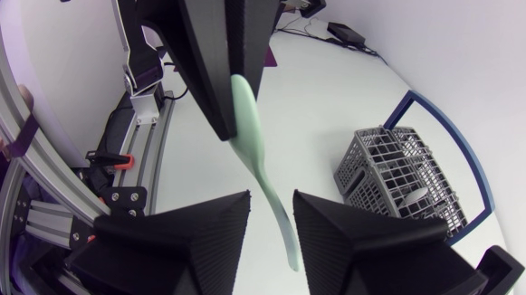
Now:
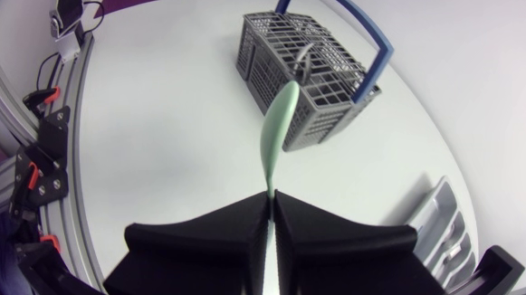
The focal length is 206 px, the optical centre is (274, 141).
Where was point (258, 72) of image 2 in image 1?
[360, 195]
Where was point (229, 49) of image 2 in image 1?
[327, 153]
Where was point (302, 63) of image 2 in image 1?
[410, 206]
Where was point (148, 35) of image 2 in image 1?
hidden
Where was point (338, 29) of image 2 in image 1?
[424, 121]
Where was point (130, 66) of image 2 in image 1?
[219, 152]
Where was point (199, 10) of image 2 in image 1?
[292, 90]
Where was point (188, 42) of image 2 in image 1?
[283, 134]
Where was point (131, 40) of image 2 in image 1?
hidden
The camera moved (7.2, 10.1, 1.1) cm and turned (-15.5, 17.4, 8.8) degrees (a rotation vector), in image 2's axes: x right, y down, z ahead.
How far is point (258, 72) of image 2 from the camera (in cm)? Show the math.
Match in image 1: (360, 195)
Lens distortion: too large to triangulate
Depth by eye ≈ 31.9 cm
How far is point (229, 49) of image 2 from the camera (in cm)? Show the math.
Match in image 1: (327, 153)
Lens distortion: too large to triangulate
Depth by eye ≈ 42.0 cm
